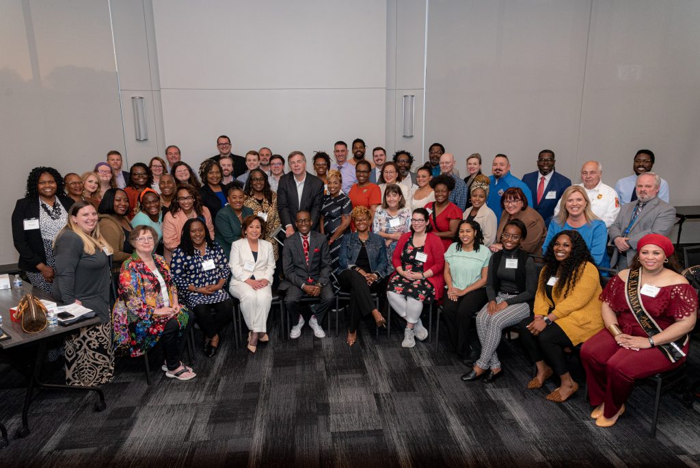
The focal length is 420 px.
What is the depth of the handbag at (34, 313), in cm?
265.2
